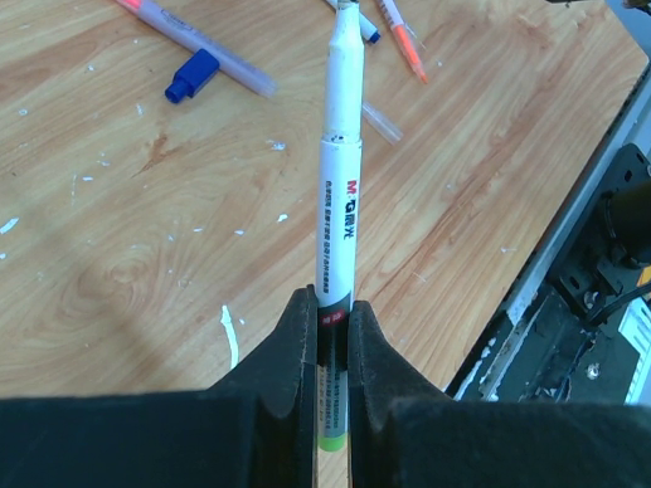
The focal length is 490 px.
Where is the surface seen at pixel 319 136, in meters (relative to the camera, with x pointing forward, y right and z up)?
(0.294, -0.004, 0.064)

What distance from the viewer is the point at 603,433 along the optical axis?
3.2cm

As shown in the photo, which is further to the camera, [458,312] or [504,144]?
[504,144]

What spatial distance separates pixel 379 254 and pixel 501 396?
119 mm

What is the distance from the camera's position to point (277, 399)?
7.6 cm

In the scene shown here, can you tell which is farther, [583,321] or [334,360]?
[583,321]

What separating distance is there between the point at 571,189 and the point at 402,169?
178mm

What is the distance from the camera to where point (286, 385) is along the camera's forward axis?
83 mm

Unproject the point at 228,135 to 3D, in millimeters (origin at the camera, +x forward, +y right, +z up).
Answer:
(267, -52, 59)

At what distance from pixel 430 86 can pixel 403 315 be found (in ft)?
0.564

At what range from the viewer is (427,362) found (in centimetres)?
28.3

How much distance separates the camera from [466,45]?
1.266ft

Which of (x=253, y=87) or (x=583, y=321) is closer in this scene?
(x=253, y=87)

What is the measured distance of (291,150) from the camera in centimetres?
28.2

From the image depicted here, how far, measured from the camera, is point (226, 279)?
243mm

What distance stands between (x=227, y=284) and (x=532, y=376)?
0.688 ft

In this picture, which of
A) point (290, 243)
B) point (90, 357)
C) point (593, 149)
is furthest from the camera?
point (593, 149)

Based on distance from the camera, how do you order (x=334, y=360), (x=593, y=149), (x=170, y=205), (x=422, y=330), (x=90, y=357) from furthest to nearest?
(x=593, y=149), (x=422, y=330), (x=170, y=205), (x=90, y=357), (x=334, y=360)

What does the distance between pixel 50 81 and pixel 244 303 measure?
13.9cm

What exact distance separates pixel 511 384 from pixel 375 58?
23.3cm

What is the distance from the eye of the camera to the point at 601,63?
1.570 feet

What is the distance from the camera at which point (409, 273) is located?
296mm

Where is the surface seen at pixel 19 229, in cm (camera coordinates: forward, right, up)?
(20.9, -12.9, 0.6)
